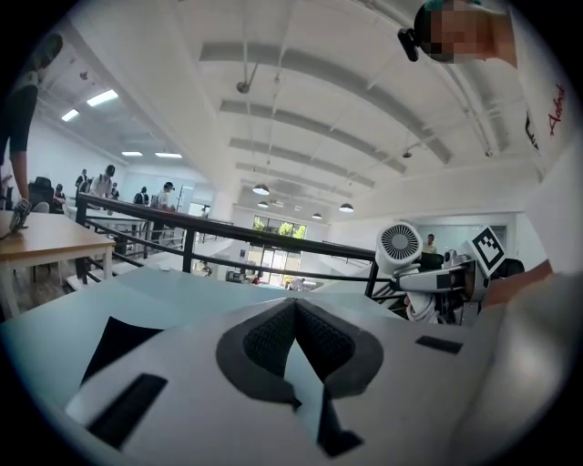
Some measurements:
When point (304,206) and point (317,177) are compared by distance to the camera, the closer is point (317,177).
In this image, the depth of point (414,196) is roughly 11.7 feet.
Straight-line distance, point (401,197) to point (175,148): 20.8 feet.
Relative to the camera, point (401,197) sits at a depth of 13.2 feet.
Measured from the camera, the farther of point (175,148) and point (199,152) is point (199,152).
